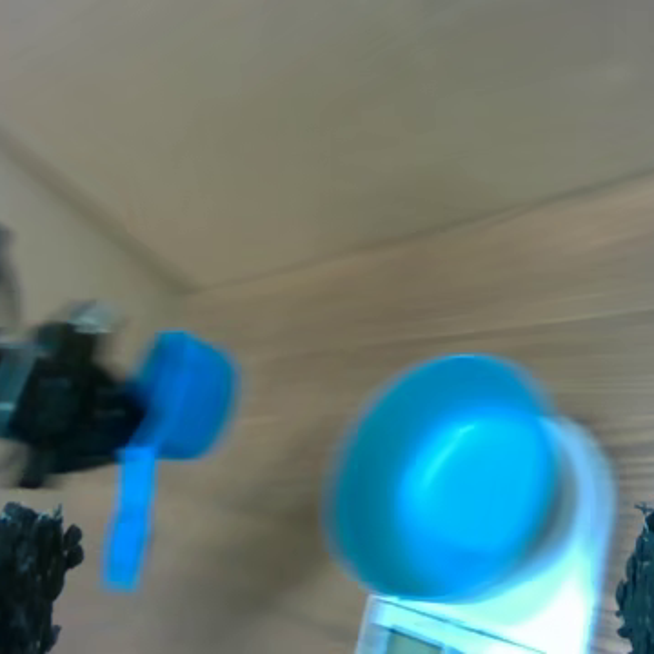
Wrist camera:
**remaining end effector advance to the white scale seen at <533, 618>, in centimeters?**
18.1 cm in the pointing direction.

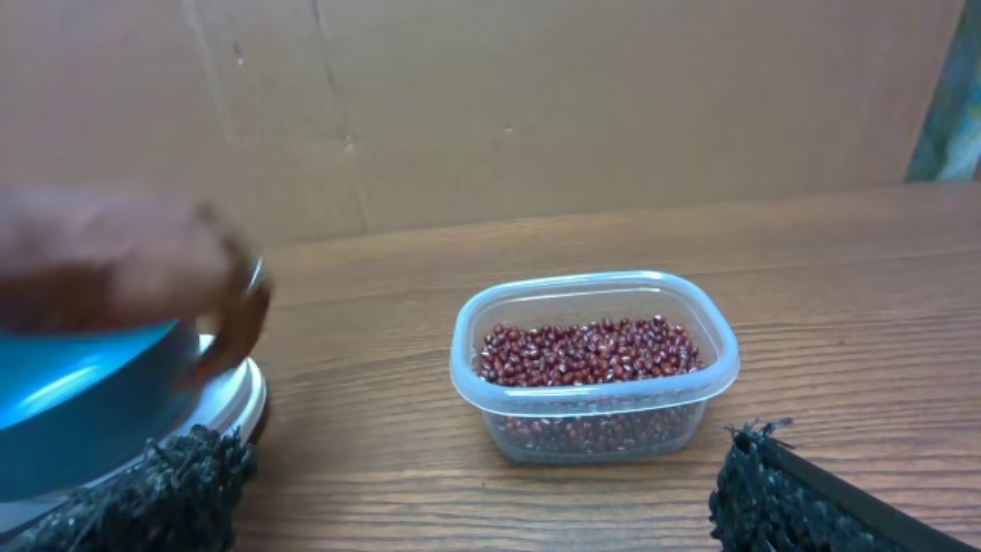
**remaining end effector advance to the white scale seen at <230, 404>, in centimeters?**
18.9 cm in the pointing direction.

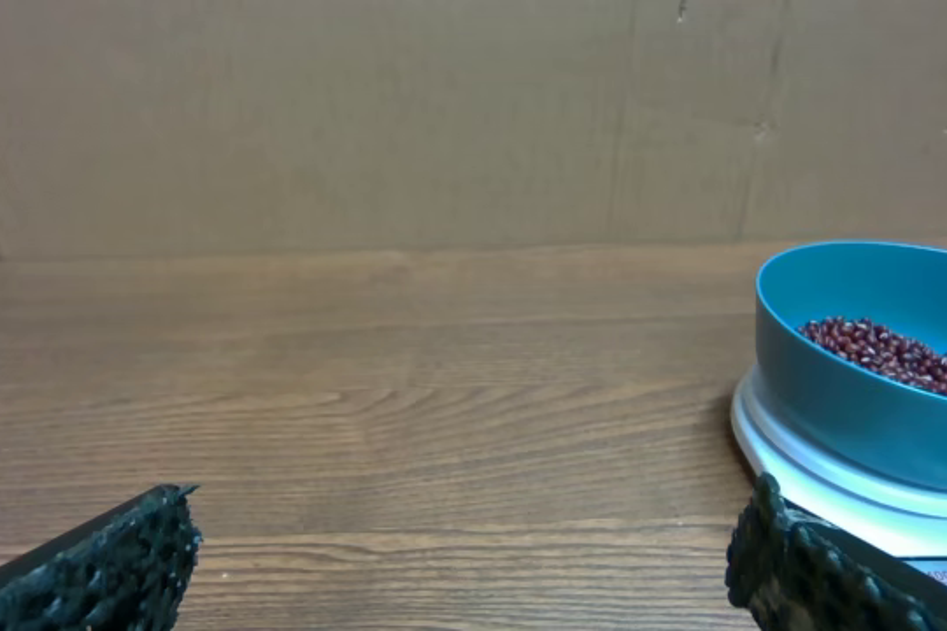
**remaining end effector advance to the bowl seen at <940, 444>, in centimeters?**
11.7 cm in the pointing direction.

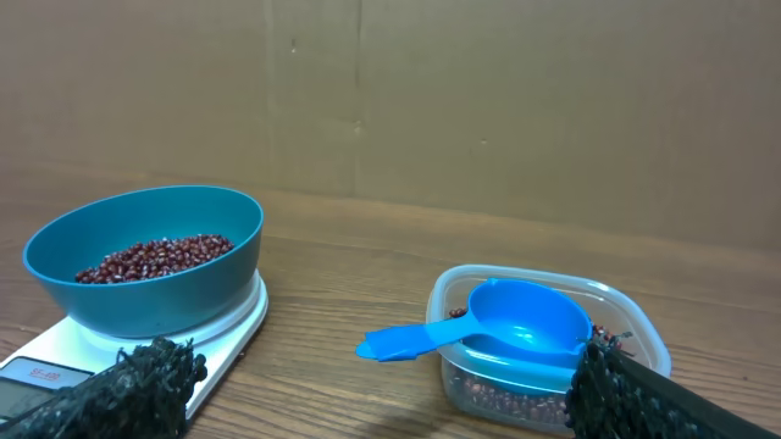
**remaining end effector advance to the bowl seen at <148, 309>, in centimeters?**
14.2 cm in the pointing direction.

